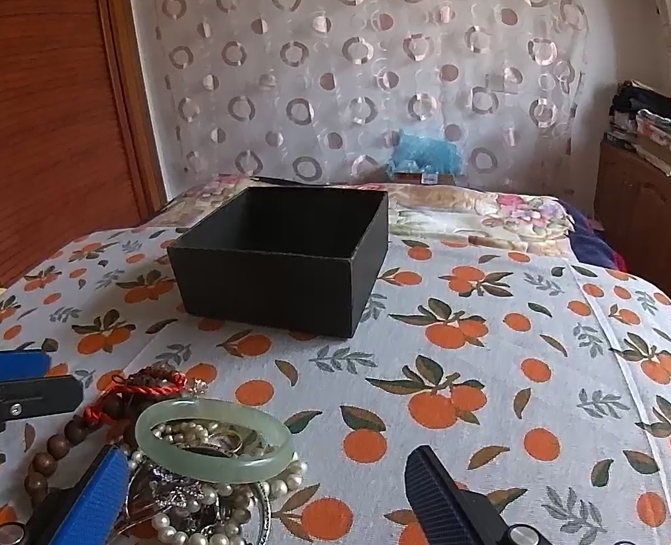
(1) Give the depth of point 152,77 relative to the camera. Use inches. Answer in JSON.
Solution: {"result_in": 78.7}
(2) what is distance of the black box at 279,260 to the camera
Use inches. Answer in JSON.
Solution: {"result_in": 9.4}
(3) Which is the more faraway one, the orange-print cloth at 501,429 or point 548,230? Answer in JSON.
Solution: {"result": "point 548,230"}
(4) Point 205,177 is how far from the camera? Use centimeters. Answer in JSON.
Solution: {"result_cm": 226.5}
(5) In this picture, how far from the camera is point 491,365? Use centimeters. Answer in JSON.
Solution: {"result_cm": 23.0}
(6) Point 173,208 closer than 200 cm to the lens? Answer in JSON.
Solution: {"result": true}
